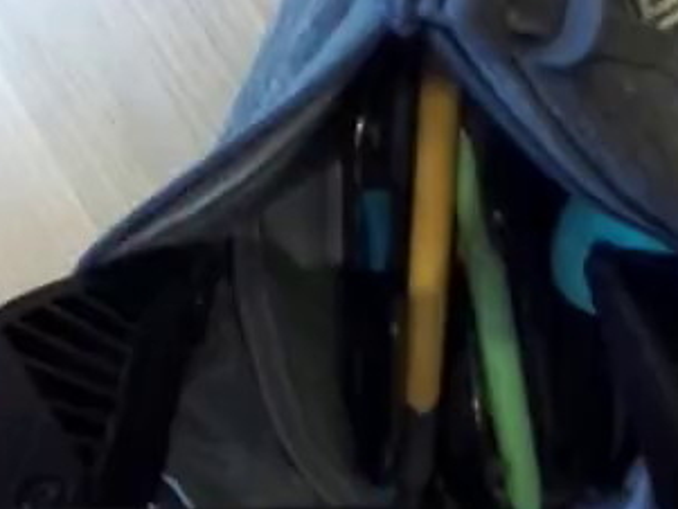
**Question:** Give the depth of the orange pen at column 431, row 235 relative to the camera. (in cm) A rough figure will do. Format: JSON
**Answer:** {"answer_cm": 21}

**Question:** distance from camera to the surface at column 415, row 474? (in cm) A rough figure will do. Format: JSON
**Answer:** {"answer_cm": 23}

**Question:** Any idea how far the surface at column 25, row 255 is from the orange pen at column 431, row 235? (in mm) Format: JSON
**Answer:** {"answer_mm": 143}

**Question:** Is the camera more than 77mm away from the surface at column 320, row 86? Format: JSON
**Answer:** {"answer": true}

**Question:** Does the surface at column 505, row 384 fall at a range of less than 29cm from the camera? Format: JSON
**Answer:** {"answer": true}

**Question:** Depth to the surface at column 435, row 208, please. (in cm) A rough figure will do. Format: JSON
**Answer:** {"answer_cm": 21}

